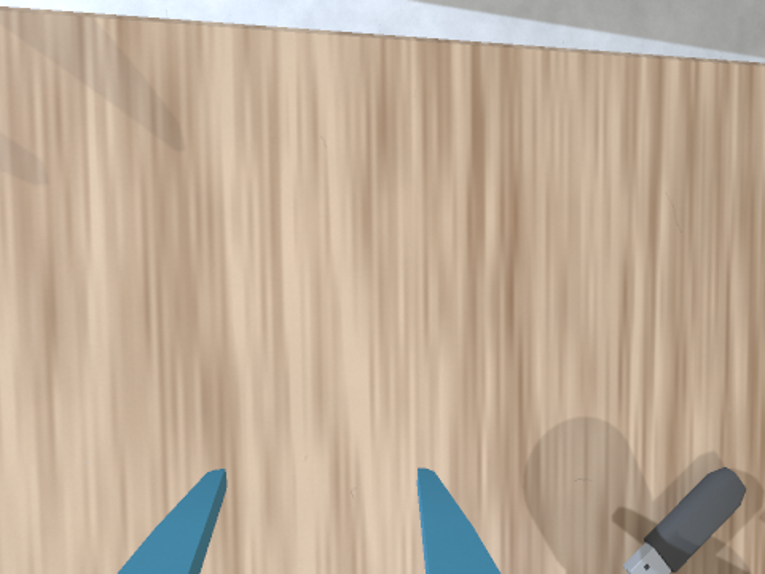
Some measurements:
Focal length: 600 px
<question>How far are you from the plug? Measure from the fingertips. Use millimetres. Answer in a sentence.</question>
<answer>That's about 157 millimeters.</answer>
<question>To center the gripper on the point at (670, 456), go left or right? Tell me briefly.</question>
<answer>Looks like right.</answer>
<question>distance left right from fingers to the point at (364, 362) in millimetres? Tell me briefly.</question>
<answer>Around 7 millimeters right.</answer>
